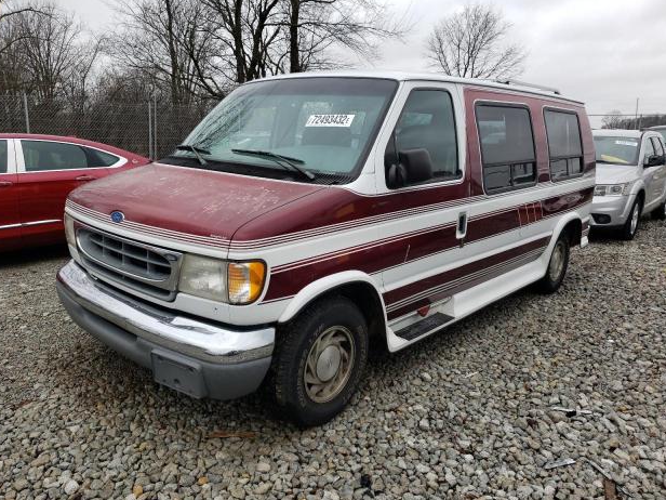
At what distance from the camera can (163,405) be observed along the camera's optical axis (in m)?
3.33

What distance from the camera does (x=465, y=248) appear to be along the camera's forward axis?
4008 millimetres

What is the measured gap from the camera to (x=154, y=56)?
21.8 meters

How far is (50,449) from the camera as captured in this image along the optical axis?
9.46 ft

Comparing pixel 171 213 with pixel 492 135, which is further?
pixel 492 135

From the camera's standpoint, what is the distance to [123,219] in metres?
2.94

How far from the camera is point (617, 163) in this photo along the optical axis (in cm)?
900

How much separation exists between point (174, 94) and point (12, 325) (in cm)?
1665

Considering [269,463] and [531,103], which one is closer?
[269,463]

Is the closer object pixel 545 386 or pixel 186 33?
pixel 545 386

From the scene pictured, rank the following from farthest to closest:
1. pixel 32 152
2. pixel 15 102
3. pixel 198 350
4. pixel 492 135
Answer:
pixel 15 102, pixel 32 152, pixel 492 135, pixel 198 350

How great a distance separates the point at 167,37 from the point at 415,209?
21.9 metres

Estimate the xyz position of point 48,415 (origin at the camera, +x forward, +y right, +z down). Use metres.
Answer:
(3.19, -1.74, 1.01)

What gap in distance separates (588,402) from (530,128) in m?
2.51

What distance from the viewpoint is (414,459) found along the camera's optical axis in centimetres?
294

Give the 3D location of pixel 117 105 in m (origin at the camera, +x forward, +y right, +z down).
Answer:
(11.28, -4.68, -3.13)

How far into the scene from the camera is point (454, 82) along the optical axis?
387 centimetres

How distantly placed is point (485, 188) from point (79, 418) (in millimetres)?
3257

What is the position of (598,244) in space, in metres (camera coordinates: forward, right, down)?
(8.44, 4.30, -0.10)

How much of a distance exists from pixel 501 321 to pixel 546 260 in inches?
36.3

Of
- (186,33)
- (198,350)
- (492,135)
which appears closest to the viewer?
(198,350)

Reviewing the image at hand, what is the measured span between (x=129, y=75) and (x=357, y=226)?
70.0ft

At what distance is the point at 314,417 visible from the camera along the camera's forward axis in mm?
3080
